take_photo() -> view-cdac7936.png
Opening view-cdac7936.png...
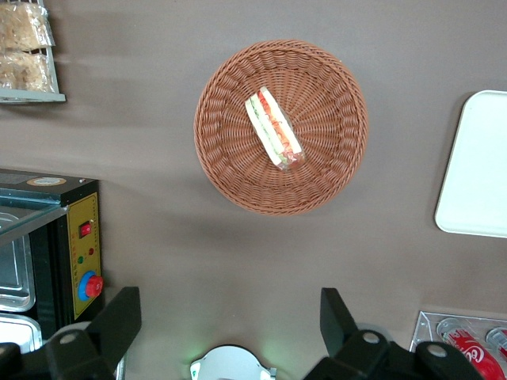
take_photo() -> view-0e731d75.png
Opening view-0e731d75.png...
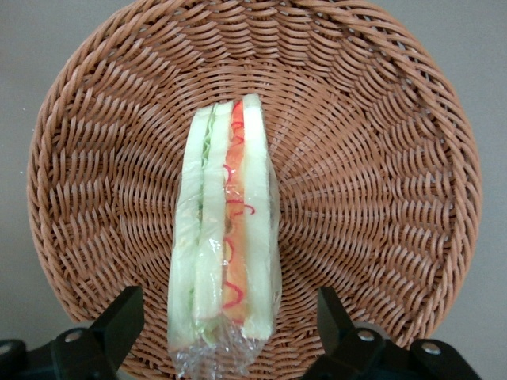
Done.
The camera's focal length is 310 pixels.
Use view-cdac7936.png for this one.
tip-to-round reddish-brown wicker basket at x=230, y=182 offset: 0.03 m left; 0.01 m up; 0.41 m forward
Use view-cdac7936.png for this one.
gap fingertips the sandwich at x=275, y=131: 0.35 m
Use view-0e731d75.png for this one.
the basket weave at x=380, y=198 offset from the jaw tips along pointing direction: 0.07 m
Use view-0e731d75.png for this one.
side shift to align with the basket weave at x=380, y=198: 0.11 m right
